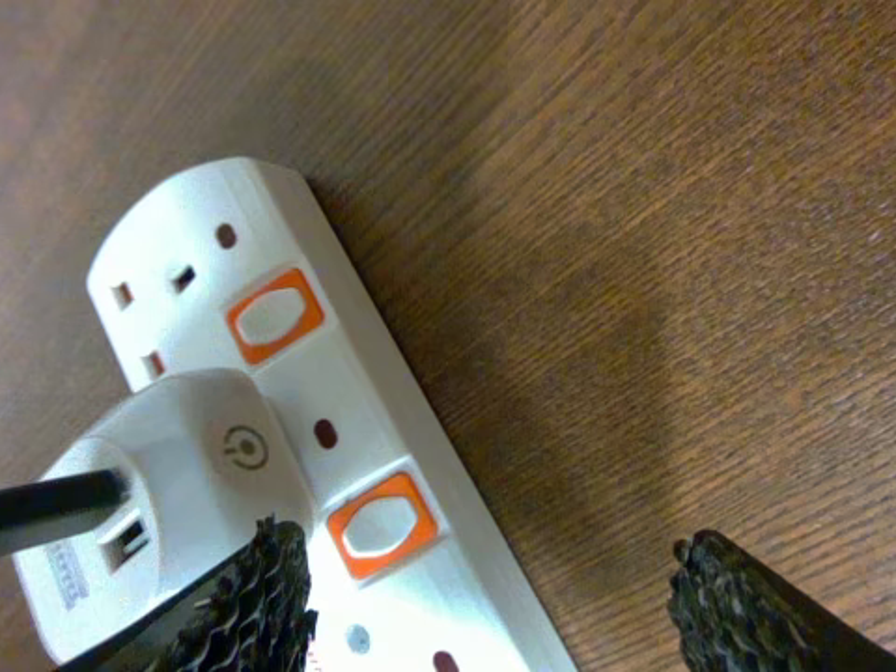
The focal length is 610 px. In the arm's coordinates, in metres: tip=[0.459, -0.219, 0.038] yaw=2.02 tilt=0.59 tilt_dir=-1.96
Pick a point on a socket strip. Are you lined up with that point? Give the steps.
Socket strip: pixel (228, 290)
Going straight down, the gripper lands at: (587, 488)
Offset right in the image ≈ -0.082 m
Offset up in the image ≈ 0.045 m
Image right, in the arm's axes = (cos(yaw), sin(yaw)) = (cos(2.02), sin(2.02)) = (-0.434, 0.901)
Image up, in the arm's axes = (-sin(yaw), cos(yaw)) = (-0.901, -0.434)
Move = offset right · image right + offset up · image up = -0.082 · (-0.434, 0.901) + 0.045 · (-0.901, -0.434) = (-0.005, -0.093) m
Goal = tip + move = (0.459, -0.219) + (-0.005, -0.093) = (0.454, -0.312) m
Length of the move = √((-0.005)² + (-0.093)²) = 0.093 m
Lined up (within 0.02 m)? 0.093 ≥ 0.02, so no
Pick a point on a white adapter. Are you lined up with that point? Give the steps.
White adapter: pixel (191, 439)
Going straight down, the gripper lands at: (587, 488)
Offset right in the image ≈ -0.058 m
Offset up in the image ≈ 0.016 m
Image right, in the arm's axes = (cos(yaw), sin(yaw)) = (cos(2.02), sin(2.02)) = (-0.434, 0.901)
Image up, in the arm's axes = (-sin(yaw), cos(yaw)) = (-0.901, -0.434)
Move = offset right · image right + offset up · image up = -0.058 · (-0.434, 0.901) + 0.016 · (-0.901, -0.434) = (0.011, -0.059) m
Goal = tip + move = (0.459, -0.219) + (0.011, -0.059) = (0.470, -0.278) m
Length of the move = √(0.011² + (-0.059)²) = 0.060 m
Lined up (within 0.02 m)? 0.060 ≥ 0.02, so no
